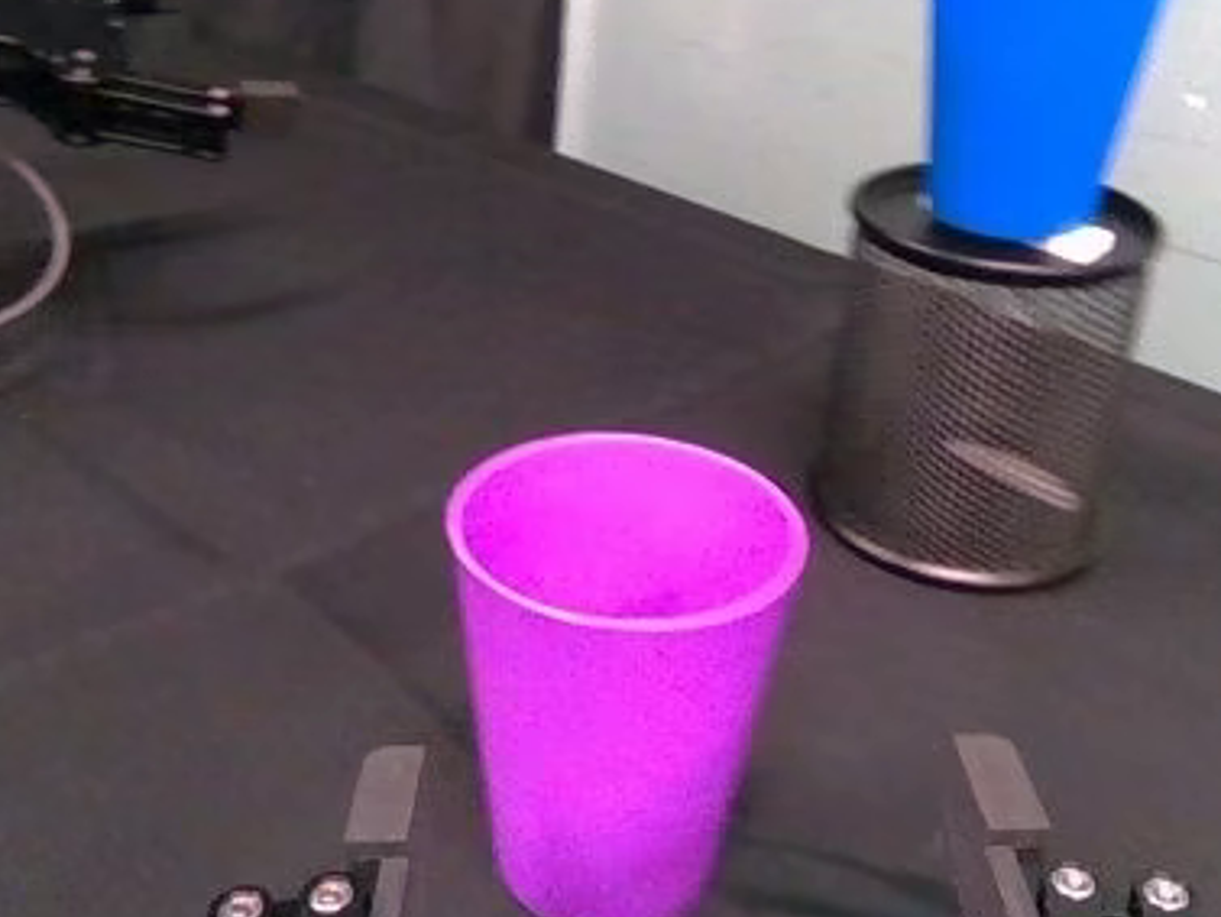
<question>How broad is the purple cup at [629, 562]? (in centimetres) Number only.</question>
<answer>5.2</answer>
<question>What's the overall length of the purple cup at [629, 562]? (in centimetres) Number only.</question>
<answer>9.5</answer>
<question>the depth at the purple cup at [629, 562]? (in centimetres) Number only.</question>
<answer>26.3</answer>
